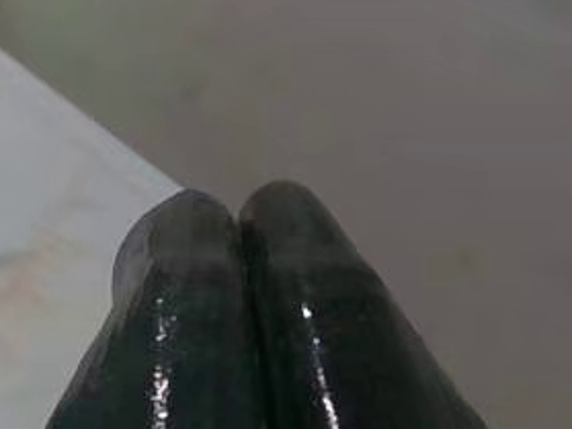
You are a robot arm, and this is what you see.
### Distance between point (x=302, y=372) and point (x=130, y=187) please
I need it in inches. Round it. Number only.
14

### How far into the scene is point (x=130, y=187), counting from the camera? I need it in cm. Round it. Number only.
41

